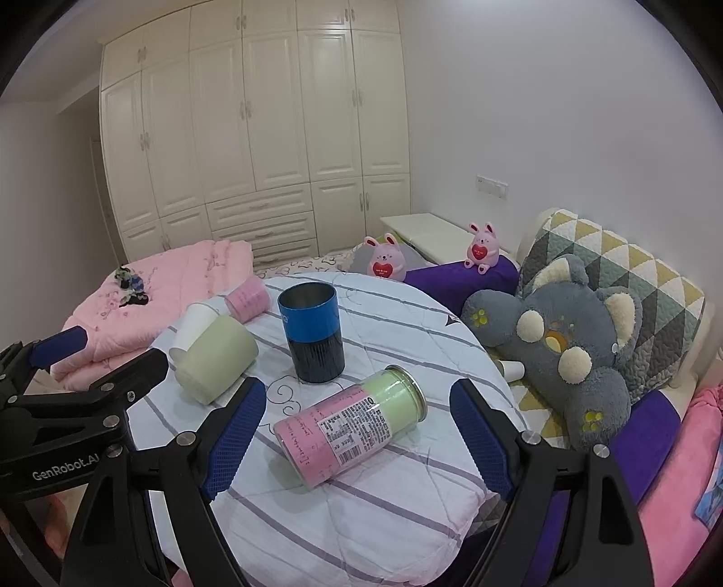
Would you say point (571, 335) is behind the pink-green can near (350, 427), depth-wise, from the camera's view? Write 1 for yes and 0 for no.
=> 1
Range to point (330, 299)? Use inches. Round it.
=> The depth is 11 inches.
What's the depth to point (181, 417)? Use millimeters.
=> It's 280 millimeters away.
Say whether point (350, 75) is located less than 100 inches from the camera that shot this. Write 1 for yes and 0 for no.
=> 1
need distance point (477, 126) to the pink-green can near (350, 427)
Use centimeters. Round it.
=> Roughly 155 centimeters.
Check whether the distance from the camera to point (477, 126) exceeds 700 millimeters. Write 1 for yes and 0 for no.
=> 1
